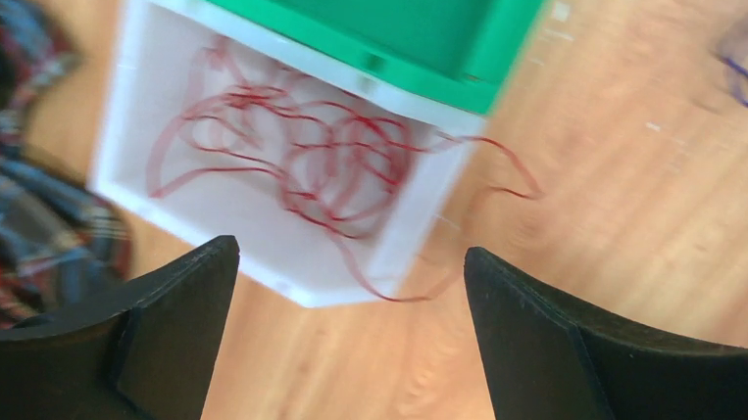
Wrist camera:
Query: Is the arm lined up on the white bin at (226,203), give or take 0.05 m? Return a boolean.
Result: False
Query: The plaid cloth at (30,244) — how far ahead of the fingertips along the approach axis? Reply in plain English.
Result: The plaid cloth at (30,244) lies ahead of the gripper tips, along the gripper axis, by 0.089 m.
Query: How should I move, left or right, to get my gripper in line with the plaid cloth at (30,244)? Reply in plain English.
Result: In the photo, the plaid cloth at (30,244) is found to the left of the gripper.
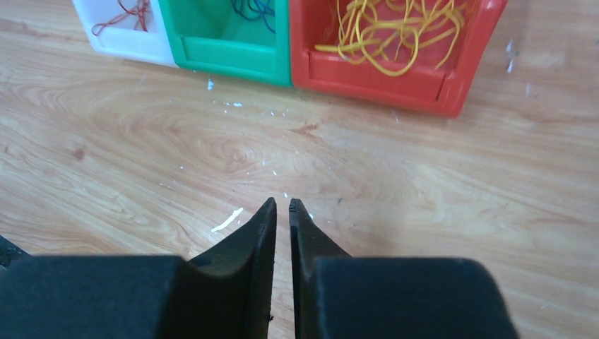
Query: Is the arm lined up on the green plastic bin at (225,45), give or take 0.03 m? Return a boolean.
Result: False
Query: The red plastic bin at (429,90) — how far ahead of the fingertips along the approach axis? Reply in plain English.
Result: The red plastic bin at (429,90) lies ahead of the gripper tips, along the gripper axis, by 0.080 m.
Query: How should I move, left or right, to get my gripper in line with the red plastic bin at (429,90)? Reply in plain English.
Result: In the photo, the red plastic bin at (429,90) is found to the right of the gripper.
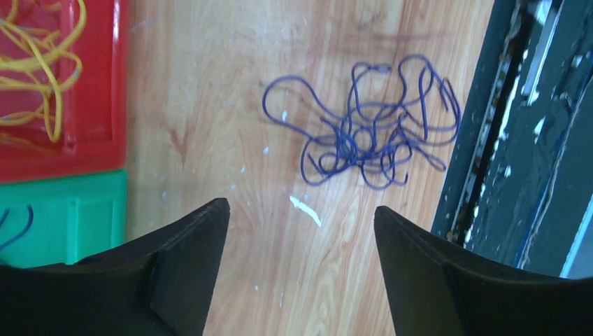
Query: The red plastic bin at (89,150) — how far ahead of the fingertips along the approach axis? Reply in plain English.
Result: The red plastic bin at (89,150) lies ahead of the gripper tips, along the gripper axis, by 0.017 m.
Query: How should I move, left or right, to get my gripper in line with the green plastic bin at (77,229)? Reply in plain English.
Result: In the photo, the green plastic bin at (77,229) is found to the left of the gripper.
